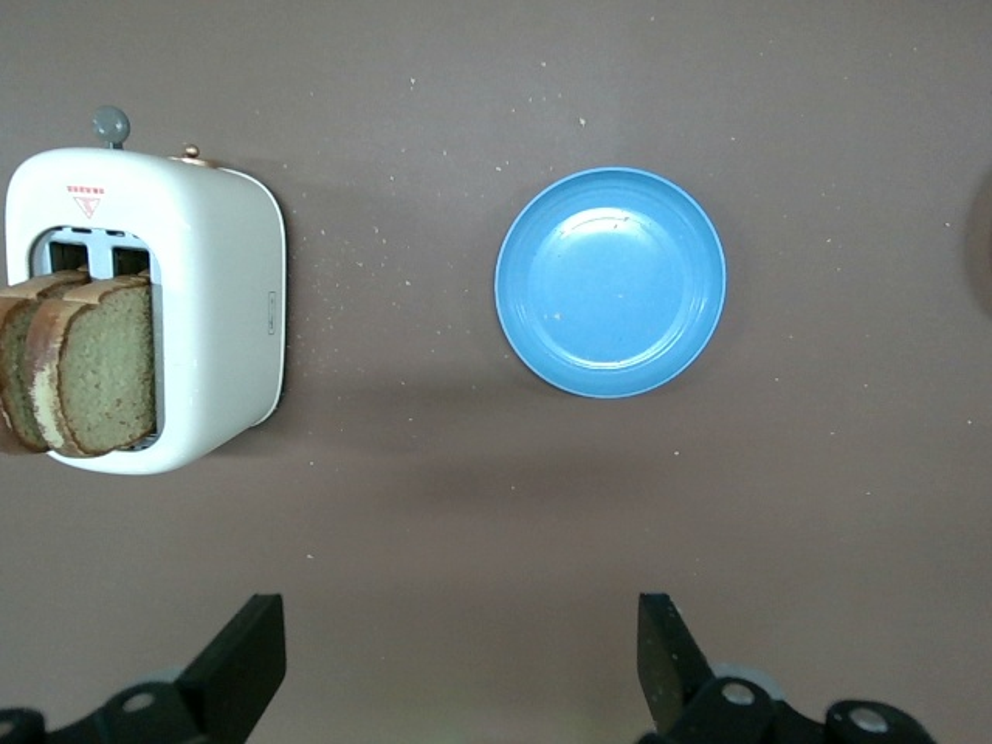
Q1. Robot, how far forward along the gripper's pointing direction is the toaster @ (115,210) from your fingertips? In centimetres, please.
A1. The approach depth from the fingertips to the toaster @ (115,210) is about 23.1 centimetres.

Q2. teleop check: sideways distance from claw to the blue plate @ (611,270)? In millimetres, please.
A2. The left/right displacement of the blue plate @ (611,270) relative to the tool tip is 107 millimetres to the right.

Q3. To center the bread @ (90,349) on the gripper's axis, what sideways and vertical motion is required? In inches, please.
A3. In the gripper frame, pointing the fingers straight at the bread @ (90,349) calls for a shift of 9.2 inches to the left and 2.5 inches up.

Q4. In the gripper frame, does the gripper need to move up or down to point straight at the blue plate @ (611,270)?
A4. To aim directly at the blue plate @ (611,270), the end effector must shift, in its own frame, up.

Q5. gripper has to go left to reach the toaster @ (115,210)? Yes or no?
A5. Yes

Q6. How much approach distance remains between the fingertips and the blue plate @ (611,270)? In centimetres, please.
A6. The along-axis distance from the fingertips to the blue plate @ (611,270) works out to 38.2 centimetres.

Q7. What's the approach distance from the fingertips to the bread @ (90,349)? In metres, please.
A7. In the pointing direction, the distance still to close between the jaws and the bread @ (90,349) is 0.194 metres.

